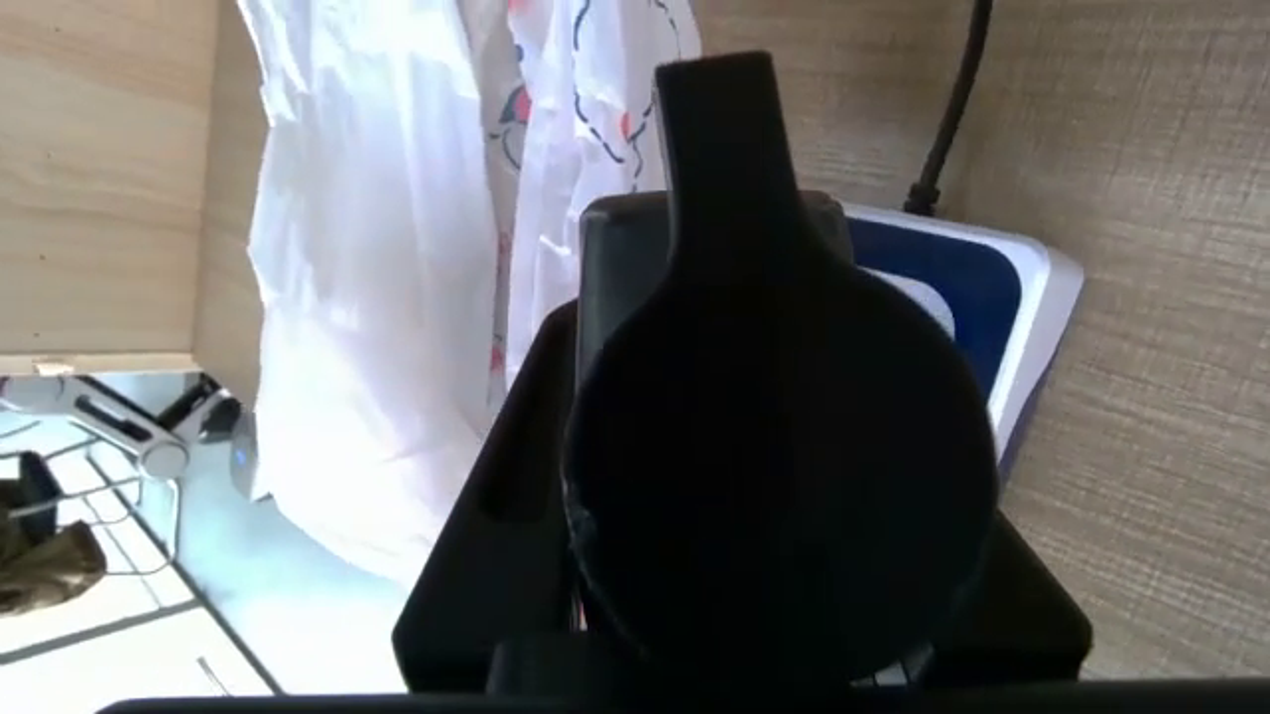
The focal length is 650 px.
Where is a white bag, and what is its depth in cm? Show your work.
Pixel: (385, 181)
Edge pixels: (263, 293), (495, 285)
Size in pixels = √((495 − 263)² + (293 − 285)²) = 232 px
Real size ≈ 12.0 cm
Distance = focal length × real size ÷ size in pixels = 650 × 12.0 ÷ 232 = 33.6 cm
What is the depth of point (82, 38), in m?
0.48
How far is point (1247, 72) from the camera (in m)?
0.16
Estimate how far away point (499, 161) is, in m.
0.32
